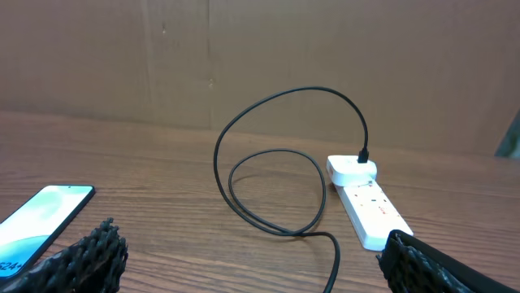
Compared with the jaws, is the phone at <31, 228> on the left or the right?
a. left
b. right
a
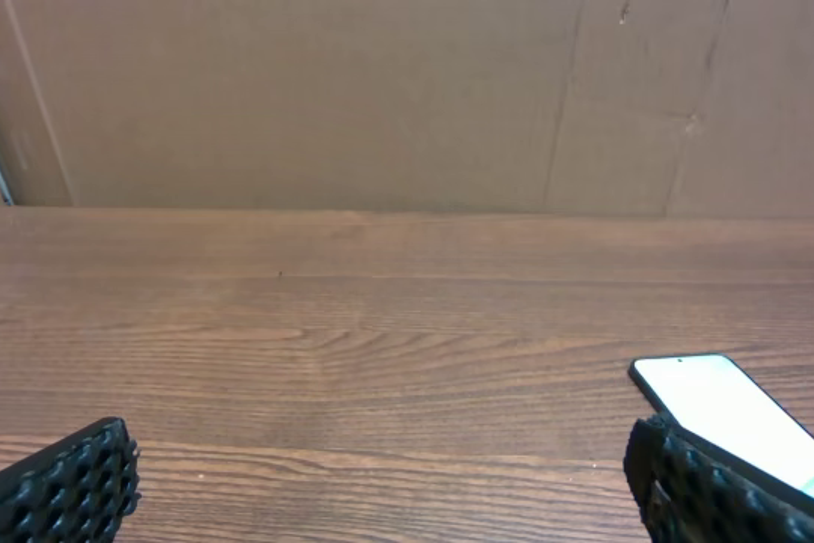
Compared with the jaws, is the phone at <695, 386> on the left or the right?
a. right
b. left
a
